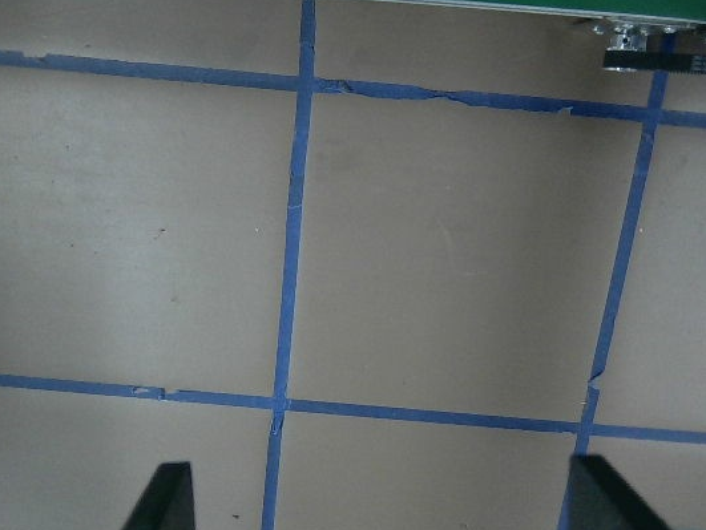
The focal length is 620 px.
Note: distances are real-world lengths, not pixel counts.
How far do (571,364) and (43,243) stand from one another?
1.316ft

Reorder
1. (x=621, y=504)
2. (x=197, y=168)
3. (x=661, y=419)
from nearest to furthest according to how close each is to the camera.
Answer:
1. (x=621, y=504)
2. (x=197, y=168)
3. (x=661, y=419)

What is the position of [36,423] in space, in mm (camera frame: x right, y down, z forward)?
(-248, 124, 479)

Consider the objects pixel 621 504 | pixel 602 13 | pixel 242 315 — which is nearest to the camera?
pixel 621 504

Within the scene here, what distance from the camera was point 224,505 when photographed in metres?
0.503

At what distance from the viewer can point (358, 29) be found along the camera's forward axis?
0.406 metres

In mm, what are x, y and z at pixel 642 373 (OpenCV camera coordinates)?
(220, 83, 480)

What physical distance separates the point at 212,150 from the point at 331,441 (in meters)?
0.242

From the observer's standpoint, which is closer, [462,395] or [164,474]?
[164,474]

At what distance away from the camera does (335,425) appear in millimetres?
486

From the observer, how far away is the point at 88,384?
1.546 feet

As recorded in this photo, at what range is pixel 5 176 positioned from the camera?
1.398 ft

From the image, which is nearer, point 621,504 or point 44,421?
point 621,504

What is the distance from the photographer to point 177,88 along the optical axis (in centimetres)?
41.3

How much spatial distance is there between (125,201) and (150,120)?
0.061 meters

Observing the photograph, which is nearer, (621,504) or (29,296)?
(621,504)

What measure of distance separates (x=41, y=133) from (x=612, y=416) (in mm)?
471

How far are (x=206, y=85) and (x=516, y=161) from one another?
0.219 meters

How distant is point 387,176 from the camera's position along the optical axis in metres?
0.433

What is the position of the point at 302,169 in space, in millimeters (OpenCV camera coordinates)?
(-35, -67, 431)

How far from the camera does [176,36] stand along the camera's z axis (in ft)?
1.325

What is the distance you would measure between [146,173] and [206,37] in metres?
0.102

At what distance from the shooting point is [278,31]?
405 millimetres
